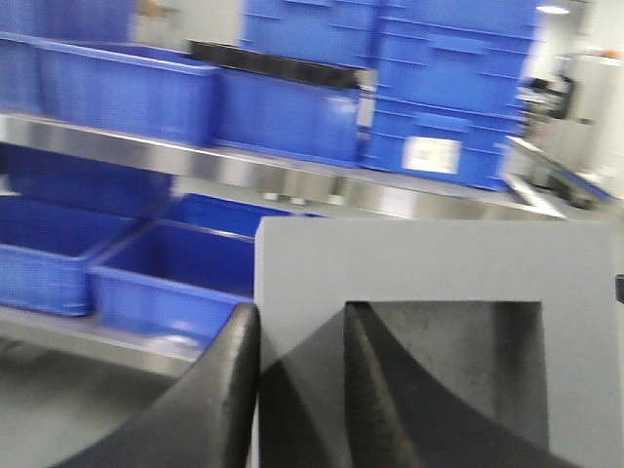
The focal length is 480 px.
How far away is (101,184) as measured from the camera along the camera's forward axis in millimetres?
1450

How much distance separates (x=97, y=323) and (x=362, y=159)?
763 millimetres

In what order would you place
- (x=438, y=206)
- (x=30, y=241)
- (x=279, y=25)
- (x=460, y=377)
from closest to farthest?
(x=460, y=377), (x=438, y=206), (x=279, y=25), (x=30, y=241)

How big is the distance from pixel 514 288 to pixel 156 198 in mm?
1439

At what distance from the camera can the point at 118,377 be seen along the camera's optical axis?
153.0 centimetres

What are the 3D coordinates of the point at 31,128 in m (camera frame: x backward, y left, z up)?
(-0.965, 0.535, 0.169)

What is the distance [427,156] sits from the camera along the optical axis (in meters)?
1.054

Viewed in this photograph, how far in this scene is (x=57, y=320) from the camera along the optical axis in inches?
46.61

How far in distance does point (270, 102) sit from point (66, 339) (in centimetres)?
73.7

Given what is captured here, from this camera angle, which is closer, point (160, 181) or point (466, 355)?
point (466, 355)

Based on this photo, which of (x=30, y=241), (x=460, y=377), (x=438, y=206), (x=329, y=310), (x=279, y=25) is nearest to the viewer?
(x=329, y=310)

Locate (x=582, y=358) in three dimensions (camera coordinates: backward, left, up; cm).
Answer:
(-21.9, -12.7, -6.6)

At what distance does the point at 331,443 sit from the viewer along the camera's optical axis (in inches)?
4.57

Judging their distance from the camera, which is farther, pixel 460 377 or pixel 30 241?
pixel 30 241

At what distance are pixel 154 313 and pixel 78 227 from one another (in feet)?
1.542

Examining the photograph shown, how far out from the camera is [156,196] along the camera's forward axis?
5.048ft

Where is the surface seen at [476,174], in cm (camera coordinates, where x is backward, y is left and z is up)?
(-105.3, -38.3, 8.5)

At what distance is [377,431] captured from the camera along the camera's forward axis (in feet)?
0.251

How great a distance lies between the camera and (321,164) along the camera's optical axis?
1.032 metres

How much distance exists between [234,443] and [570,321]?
0.640ft

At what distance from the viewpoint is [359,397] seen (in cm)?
9.6

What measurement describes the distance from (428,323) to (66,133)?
92.1 centimetres

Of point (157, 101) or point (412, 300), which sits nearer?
point (412, 300)
